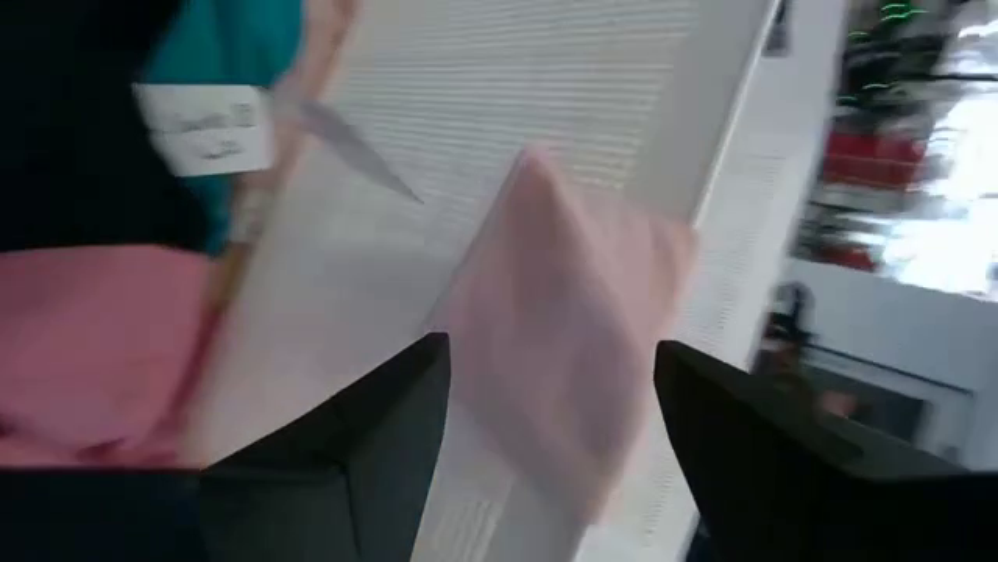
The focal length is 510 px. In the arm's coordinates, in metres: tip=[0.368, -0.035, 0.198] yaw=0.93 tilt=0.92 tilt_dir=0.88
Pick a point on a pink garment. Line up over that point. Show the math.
Pink garment: pixel (559, 303)
Going straight down, the gripper lands at: (195, 230)
Error right in the image ≈ 0.035 m
Error up in the image ≈ -0.001 m
Image right, in the arm's axes = (cos(yaw), sin(yaw)) = (cos(0.93), sin(0.93)) = (0.598, 0.802)
Image up, in the arm's axes = (-sin(yaw), cos(yaw)) = (-0.802, 0.598)
Move = error right * image right + error up * image up = 0.035 * (0.598, 0.802) + (-0.001) * (-0.802, 0.598) = (0.022, 0.027) m
Goal = tip + move = (0.368, -0.035) + (0.022, 0.027) = (0.390, -0.008) m
Distance to move = sqrt(0.022^2 + 0.027^2) = 0.035 m
Lined up before moving (within 0.02 m)? 0.035 >= 0.02, so no
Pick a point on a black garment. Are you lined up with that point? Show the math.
Black garment: pixel (91, 188)
Going straight down, the gripper lands at: (195, 230)
Error right in the image ≈ -0.033 m
Error up in the image ≈ 0.025 m
Image right, in the arm's axes = (cos(yaw), sin(yaw)) = (cos(0.93), sin(0.93)) = (0.598, 0.802)
Image up, in the arm's axes = (-sin(yaw), cos(yaw)) = (-0.802, 0.598)
Move = error right * image right + error up * image up = -0.033 * (0.598, 0.802) + 0.025 * (-0.802, 0.598) = (-0.040, -0.012) m
Goal = tip + move = (0.368, -0.035) + (-0.040, -0.012) = (0.328, -0.047) m
Distance to move = sqrt((-0.040)^2 + (-0.012)^2) = 0.042 m
Lined up (within 0.02 m)? 0.042 >= 0.02, so no
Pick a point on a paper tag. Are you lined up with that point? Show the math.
Paper tag: pixel (209, 124)
Going straight down, the gripper lands at: (195, 230)
Error right in the image ≈ 0.016 m
Error up in the image ≈ 0.041 m
Image right, in the arm's axes = (cos(yaw), sin(yaw)) = (cos(0.93), sin(0.93)) = (0.598, 0.802)
Image up, in the arm's axes = (-sin(yaw), cos(yaw)) = (-0.802, 0.598)
Move = error right * image right + error up * image up = 0.016 * (0.598, 0.802) + 0.041 * (-0.802, 0.598) = (-0.023, 0.037) m
Goal = tip + move = (0.368, -0.035) + (-0.023, 0.037) = (0.345, 0.002) m
Distance to move = sqrt((-0.023)^2 + 0.037^2) = 0.044 m
Lined up (within 0.02 m)? 0.044 >= 0.02, so no
